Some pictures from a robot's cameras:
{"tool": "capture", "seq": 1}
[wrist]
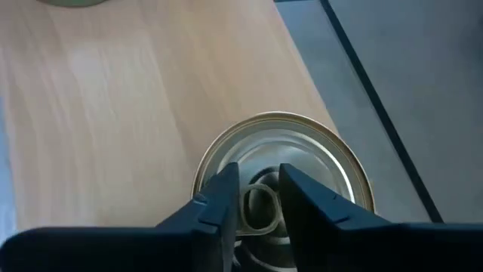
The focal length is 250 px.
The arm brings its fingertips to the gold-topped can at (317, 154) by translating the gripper 2.4 centimeters to the right, 0.8 centimeters up and 0.6 centimeters forward.
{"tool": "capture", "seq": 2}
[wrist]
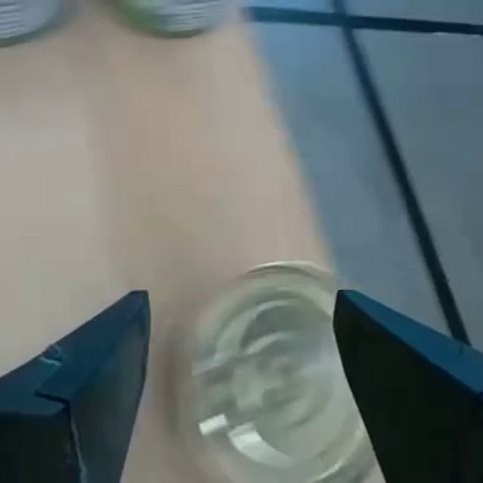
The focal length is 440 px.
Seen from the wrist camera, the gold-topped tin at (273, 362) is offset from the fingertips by 1.3 centimeters to the right.
